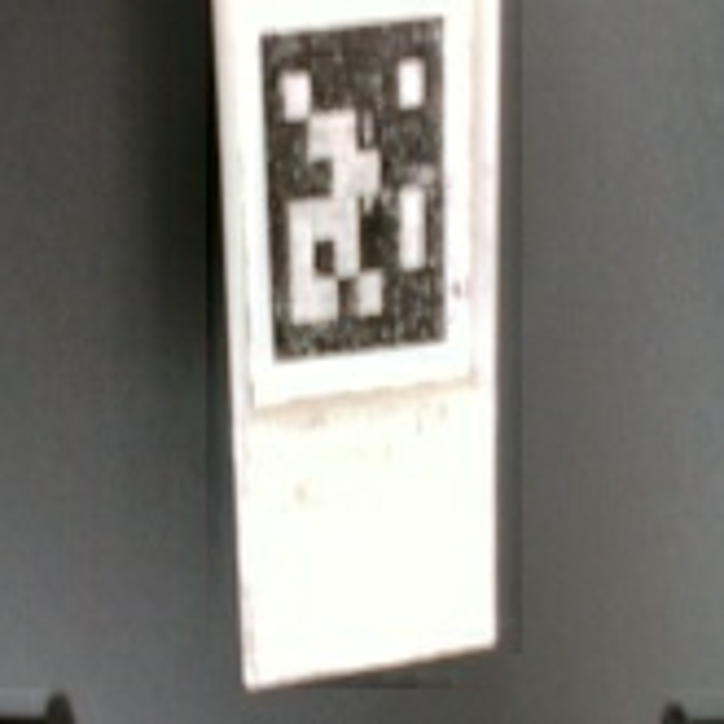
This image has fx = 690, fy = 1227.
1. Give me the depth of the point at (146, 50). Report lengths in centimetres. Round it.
Maybe 10 cm.
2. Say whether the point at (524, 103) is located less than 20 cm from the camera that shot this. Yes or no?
Yes
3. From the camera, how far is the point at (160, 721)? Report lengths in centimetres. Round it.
Roughly 11 cm from the viewpoint.
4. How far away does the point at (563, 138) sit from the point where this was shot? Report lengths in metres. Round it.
About 0.11 m.
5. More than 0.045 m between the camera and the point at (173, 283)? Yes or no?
Yes
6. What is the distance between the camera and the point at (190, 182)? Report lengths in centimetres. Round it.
Looks like 10 cm.
